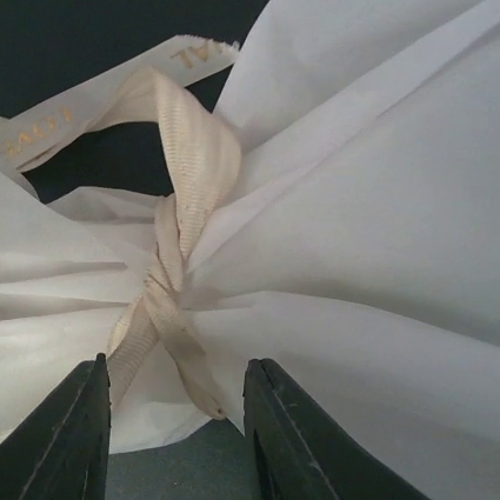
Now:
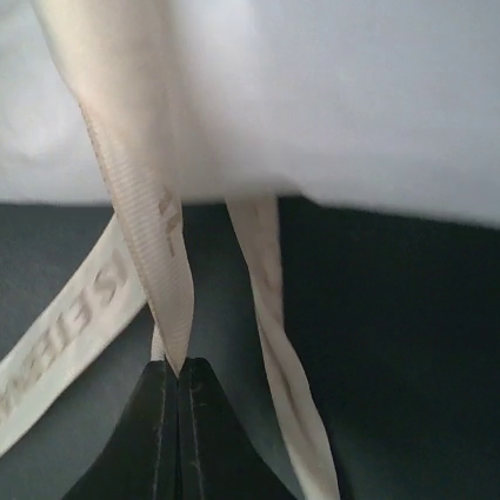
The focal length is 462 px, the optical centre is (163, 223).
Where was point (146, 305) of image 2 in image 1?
out of view
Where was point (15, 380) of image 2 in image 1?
out of view
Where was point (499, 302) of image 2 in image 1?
out of view
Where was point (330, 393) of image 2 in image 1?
out of view
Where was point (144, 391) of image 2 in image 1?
on the gripper
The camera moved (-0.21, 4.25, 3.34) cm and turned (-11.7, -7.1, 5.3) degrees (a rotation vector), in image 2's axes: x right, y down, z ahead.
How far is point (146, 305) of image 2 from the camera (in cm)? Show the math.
Match in image 1: out of view, so can't triangulate
Depth ~ 13.4 cm
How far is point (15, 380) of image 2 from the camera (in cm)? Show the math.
Match in image 1: out of view, so can't triangulate
Depth ~ 14.5 cm
